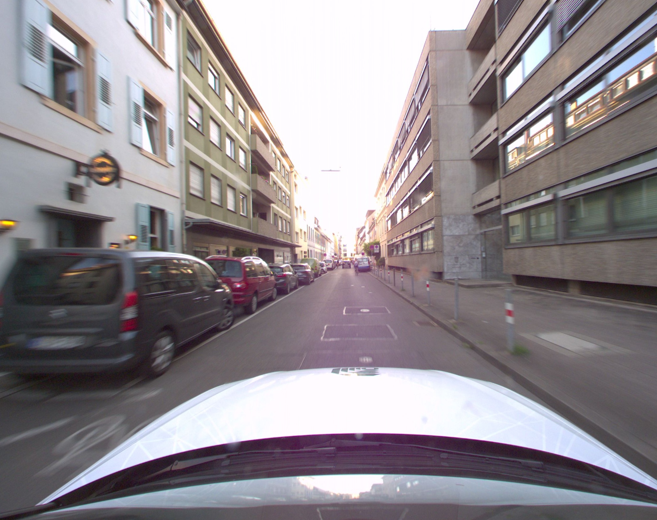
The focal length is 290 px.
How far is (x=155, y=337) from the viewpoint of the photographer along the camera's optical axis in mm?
4132

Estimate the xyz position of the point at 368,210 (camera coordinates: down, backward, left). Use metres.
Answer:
(-12.55, -73.22, -10.45)

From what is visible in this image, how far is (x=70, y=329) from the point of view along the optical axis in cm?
376

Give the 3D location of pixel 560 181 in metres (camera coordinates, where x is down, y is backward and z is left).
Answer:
(-2.48, -8.60, -7.43)

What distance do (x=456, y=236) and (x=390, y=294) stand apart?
5.73 meters

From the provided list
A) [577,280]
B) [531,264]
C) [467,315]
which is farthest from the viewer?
[531,264]

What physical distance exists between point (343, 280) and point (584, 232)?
15308 mm

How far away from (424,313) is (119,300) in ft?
22.9

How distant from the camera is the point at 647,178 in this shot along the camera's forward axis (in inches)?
234

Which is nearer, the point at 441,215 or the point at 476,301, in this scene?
the point at 476,301

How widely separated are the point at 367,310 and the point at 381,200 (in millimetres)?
35535

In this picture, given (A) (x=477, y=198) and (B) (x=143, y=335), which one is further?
(A) (x=477, y=198)

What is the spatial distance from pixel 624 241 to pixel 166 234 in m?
14.0

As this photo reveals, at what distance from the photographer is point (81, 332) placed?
12.4ft

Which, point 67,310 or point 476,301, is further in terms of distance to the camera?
point 476,301

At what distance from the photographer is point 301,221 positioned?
131 feet

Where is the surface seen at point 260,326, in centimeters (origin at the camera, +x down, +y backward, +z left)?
(161, -721, 161)

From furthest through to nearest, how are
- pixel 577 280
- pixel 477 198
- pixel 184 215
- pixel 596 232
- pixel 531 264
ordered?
pixel 477 198
pixel 184 215
pixel 531 264
pixel 577 280
pixel 596 232

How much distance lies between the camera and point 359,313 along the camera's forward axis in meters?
8.49

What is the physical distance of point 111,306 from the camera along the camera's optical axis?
3803 mm

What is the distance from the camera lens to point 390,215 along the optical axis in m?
31.6

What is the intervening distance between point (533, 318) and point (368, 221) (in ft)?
220

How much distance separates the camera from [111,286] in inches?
149
